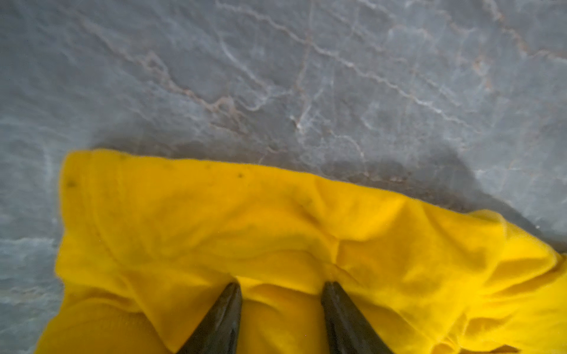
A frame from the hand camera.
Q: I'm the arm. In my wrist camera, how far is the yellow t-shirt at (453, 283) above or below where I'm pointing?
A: up 0.6 cm
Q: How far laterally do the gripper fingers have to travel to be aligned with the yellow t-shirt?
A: right 7.9 cm
